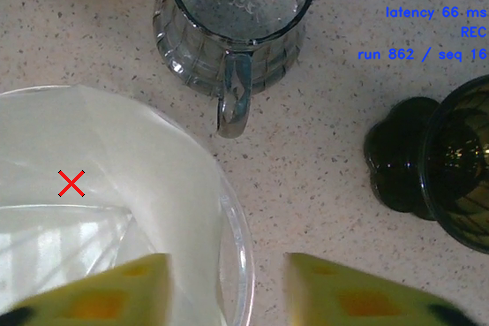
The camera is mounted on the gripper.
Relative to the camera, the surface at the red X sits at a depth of 0.263 meters.
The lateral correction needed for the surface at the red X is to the left.
